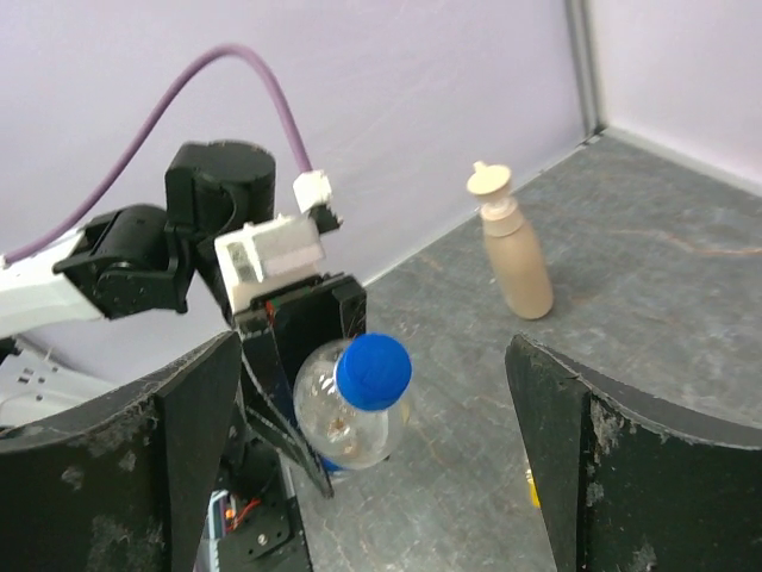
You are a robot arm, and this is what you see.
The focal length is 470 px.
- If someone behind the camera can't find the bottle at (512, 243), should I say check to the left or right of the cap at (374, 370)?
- Right.
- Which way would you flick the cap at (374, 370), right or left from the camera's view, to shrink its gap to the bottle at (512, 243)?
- Right.
